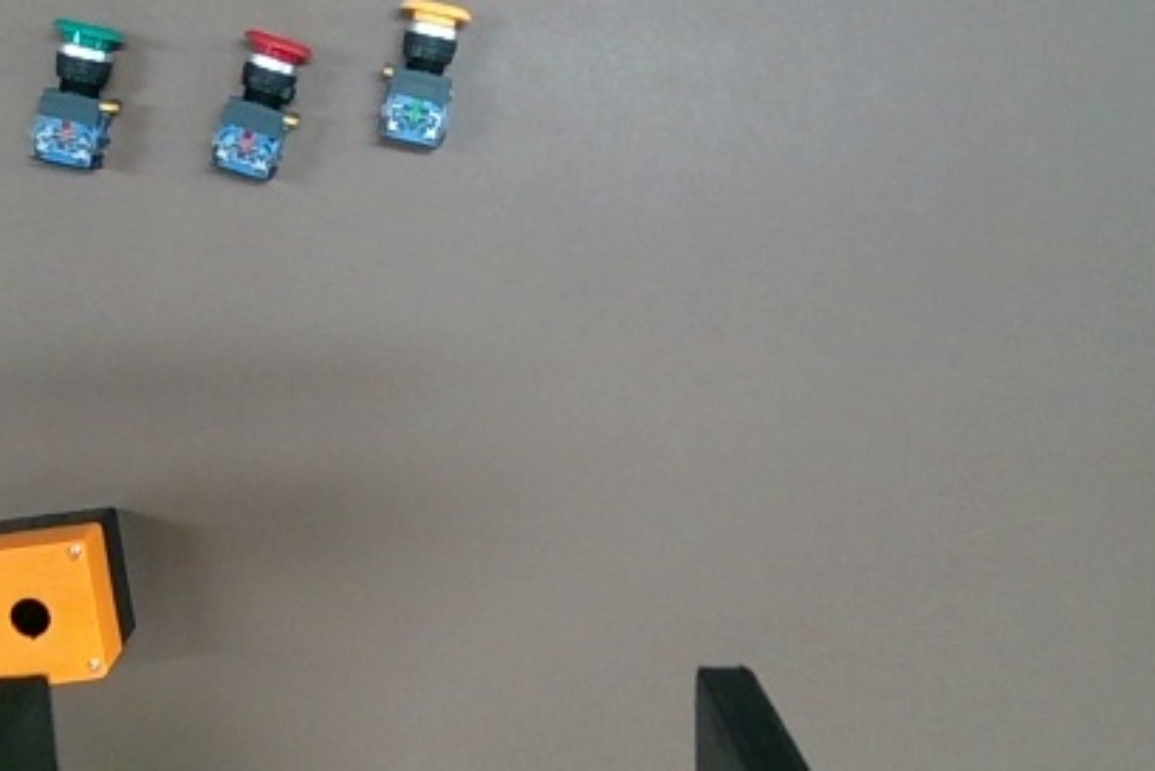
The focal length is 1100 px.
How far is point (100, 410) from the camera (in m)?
0.637
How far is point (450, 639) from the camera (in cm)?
65.8
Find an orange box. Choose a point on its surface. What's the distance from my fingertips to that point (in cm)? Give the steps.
Where the fingertips would meet: pixel (375, 690), depth: about 16.4 cm
Orange box: pixel (40, 583), depth: about 58.3 cm
Ahead = object depth - fingertip depth = 58.3 - 16.4 = 41.9 cm
Right of the fingertips: about -20.7 cm
Down from the fingertips: about 9.6 cm
Straight-line distance = sqrt(ahead^2 + right^2 + down^2) = sqrt(41.9^2 + (-20.7)^2 + 9.6^2) = 47.7 cm
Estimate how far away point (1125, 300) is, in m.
0.645
